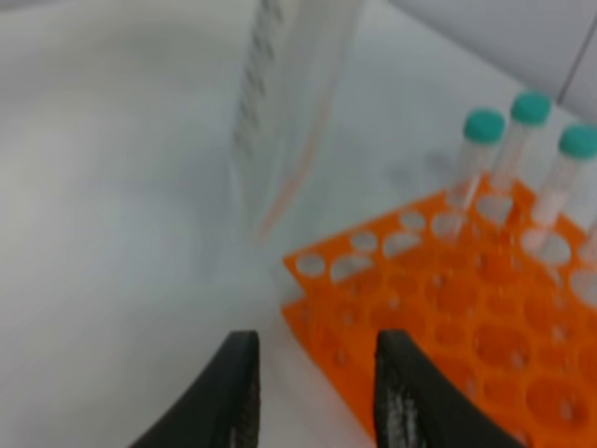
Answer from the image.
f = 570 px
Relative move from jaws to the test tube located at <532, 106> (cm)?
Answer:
The arm brings its fingertips to the test tube located at <532, 106> by translating the gripper 13.4 centimetres to the right, 1.1 centimetres up and 21.8 centimetres forward.
